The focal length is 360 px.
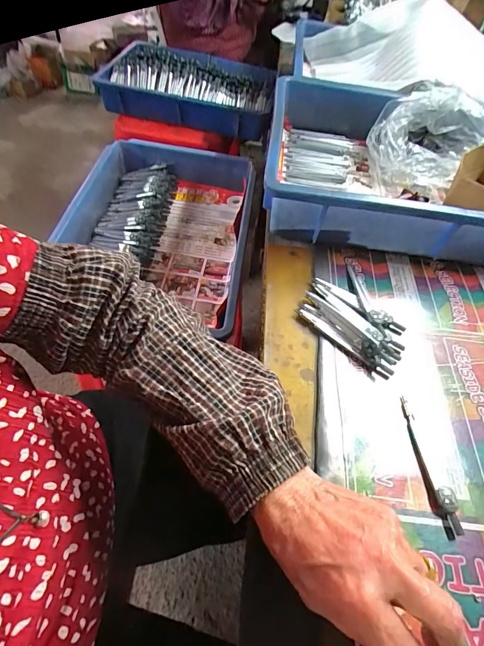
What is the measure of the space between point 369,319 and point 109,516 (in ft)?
1.08

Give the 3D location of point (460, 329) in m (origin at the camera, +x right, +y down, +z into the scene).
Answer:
(0.238, 0.007, 0.392)

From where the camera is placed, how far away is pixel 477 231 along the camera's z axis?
39.7 centimetres

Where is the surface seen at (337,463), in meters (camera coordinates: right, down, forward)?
(0.078, 0.114, 0.292)

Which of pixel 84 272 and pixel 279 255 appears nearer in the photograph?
pixel 84 272

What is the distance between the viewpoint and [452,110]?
51.0 cm

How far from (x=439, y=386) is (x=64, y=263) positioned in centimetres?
35.2

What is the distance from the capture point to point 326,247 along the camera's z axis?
43.7cm

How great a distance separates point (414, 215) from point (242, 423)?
30.2 cm

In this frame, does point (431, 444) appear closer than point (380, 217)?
Yes

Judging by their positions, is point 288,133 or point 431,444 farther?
point 288,133

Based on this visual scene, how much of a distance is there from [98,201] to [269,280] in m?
0.45

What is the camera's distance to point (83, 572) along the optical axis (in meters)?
0.30

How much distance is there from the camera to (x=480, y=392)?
13.77 inches

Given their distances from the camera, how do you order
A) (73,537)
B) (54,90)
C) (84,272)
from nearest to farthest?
(84,272) → (73,537) → (54,90)

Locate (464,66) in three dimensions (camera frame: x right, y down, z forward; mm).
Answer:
(461, -530, 741)

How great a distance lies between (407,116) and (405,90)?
0.06m

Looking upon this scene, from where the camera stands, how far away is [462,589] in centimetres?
25.7

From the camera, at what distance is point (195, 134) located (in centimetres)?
88.5

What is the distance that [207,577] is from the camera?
790 millimetres

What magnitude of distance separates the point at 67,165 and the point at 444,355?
1.63 m

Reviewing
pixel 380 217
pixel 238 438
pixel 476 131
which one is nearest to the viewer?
pixel 238 438

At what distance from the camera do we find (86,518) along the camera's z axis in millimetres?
323
